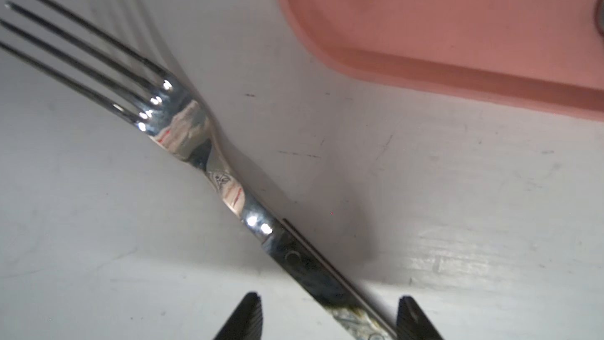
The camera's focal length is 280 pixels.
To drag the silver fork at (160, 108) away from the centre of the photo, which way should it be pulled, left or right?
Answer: left
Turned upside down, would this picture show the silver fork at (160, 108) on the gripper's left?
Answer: no
